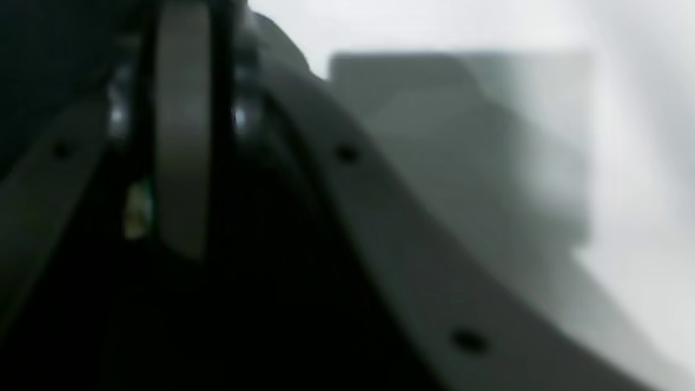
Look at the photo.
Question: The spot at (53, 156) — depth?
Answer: Around 8.1 centimeters

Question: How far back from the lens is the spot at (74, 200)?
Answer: Around 7.3 centimeters

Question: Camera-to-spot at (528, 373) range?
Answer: Around 6.0 centimeters

